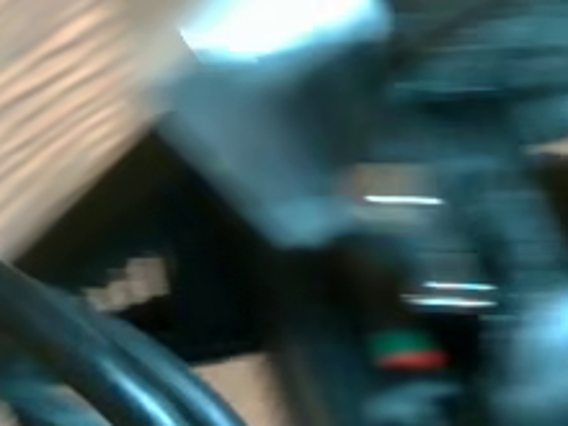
> checking depth order, the surface at (16, 153) or the surface at (494, 166) nearer the camera?
A. the surface at (16, 153)
B. the surface at (494, 166)
B
> delta depth the surface at (83, 287) vs the surface at (215, 19)?
A. 80 mm
B. 57 mm
A
> What is the depth value of the surface at (546, 370)?
A. 70 mm
B. 132 mm
C. 20 mm
D. 37 mm
B
> What distance is there between the surface at (215, 19) and the surface at (494, 166)?
A. 9 mm
B. 36 mm
C. 4 mm
D. 18 mm
B
